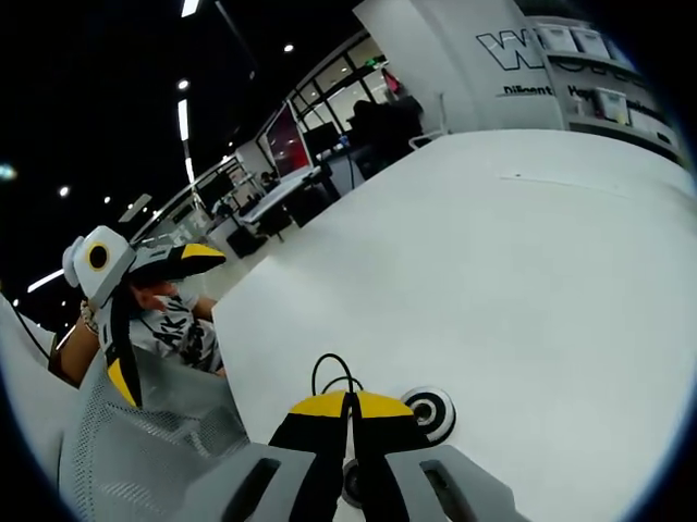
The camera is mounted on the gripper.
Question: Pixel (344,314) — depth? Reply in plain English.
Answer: The z-distance from the camera to pixel (344,314) is 27.0cm.

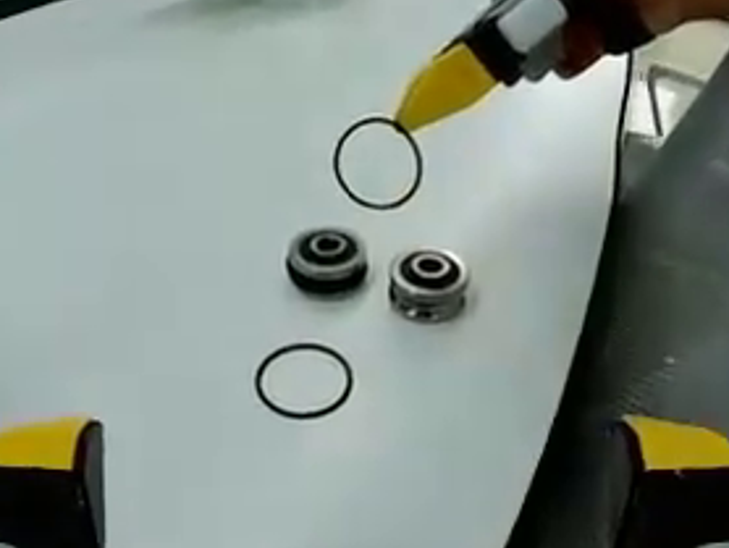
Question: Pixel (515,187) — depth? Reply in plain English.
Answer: The z-distance from the camera to pixel (515,187) is 38.7cm.

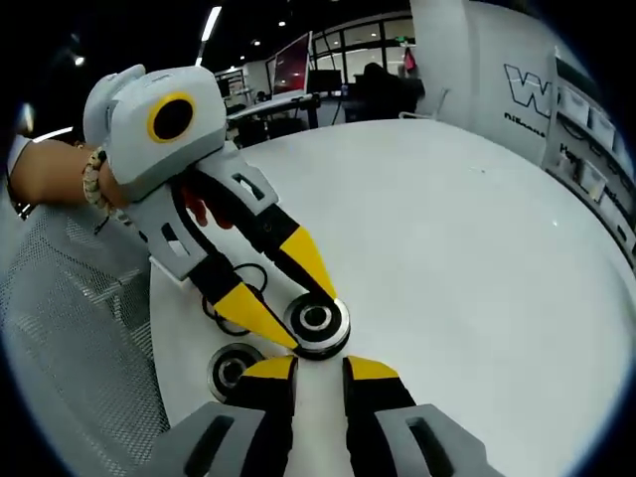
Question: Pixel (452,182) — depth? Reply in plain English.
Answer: The z-distance from the camera to pixel (452,182) is 28.1cm.

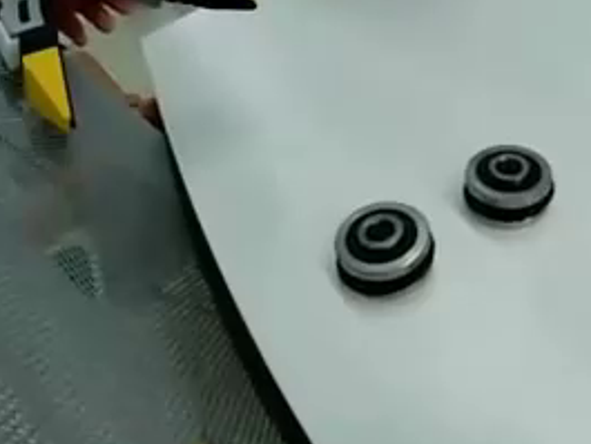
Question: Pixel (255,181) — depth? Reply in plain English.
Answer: The z-distance from the camera to pixel (255,181) is 28.0cm.

